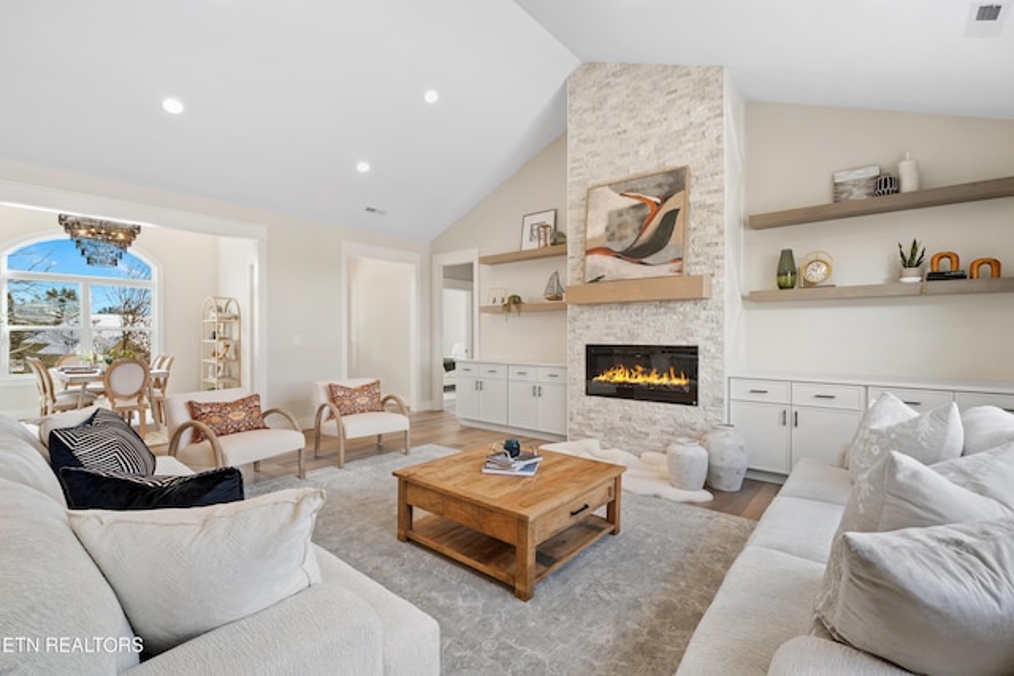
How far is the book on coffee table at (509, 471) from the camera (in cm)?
263.5
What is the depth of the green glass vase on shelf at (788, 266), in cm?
409.0
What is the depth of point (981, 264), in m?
3.406
